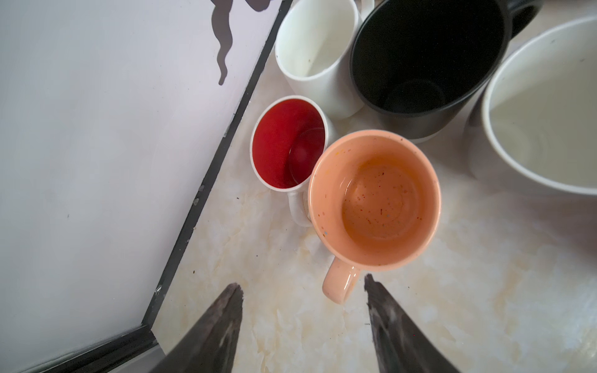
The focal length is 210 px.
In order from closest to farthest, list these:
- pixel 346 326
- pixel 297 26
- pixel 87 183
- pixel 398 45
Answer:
pixel 398 45 → pixel 297 26 → pixel 346 326 → pixel 87 183

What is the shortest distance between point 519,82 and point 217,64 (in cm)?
34.0

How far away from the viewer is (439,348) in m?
0.190

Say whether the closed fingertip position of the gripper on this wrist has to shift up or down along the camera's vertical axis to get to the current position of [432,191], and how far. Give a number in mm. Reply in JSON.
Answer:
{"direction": "up", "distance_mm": 43}

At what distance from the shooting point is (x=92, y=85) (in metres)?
0.226

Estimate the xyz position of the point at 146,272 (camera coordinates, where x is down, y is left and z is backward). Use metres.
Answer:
(0.156, 0.274, -0.365)

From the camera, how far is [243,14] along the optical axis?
0.315m

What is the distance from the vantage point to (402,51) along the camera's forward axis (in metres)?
0.178

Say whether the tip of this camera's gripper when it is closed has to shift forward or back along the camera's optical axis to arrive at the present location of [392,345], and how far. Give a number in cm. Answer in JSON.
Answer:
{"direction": "back", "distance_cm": 2.0}

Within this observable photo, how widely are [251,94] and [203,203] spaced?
0.195 m

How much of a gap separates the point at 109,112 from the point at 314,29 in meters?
0.252

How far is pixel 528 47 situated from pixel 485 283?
0.564ft

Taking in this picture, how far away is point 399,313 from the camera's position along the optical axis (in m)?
0.077

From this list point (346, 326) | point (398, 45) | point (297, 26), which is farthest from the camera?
point (346, 326)

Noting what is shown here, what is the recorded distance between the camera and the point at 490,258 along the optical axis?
0.181m

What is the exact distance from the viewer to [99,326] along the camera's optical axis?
1.115 feet

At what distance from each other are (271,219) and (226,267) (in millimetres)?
103

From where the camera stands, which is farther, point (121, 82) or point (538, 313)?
point (121, 82)

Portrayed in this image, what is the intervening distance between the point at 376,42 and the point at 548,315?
24.1 cm

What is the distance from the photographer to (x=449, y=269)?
19.3 centimetres

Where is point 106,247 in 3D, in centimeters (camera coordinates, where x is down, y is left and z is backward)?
(9.5, 28.3, -30.0)

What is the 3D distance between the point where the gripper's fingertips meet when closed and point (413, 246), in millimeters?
83

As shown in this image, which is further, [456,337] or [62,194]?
[62,194]

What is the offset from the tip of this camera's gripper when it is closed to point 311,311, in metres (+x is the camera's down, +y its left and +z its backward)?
(0.097, -0.012, -0.152)

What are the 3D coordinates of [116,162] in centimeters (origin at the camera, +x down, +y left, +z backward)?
(-1.9, 24.1, -26.9)

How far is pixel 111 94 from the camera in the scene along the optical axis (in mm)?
240

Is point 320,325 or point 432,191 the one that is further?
point 320,325
